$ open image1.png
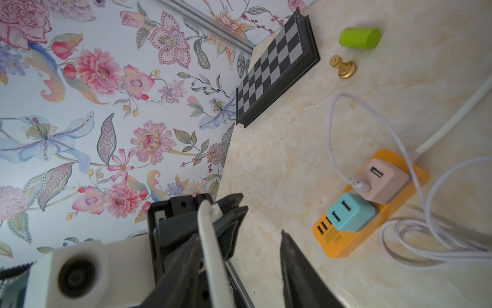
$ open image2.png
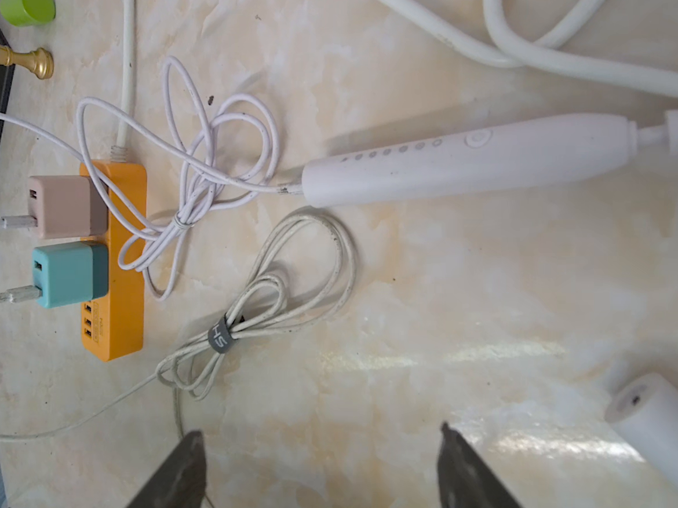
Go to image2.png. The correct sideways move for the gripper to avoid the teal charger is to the right.
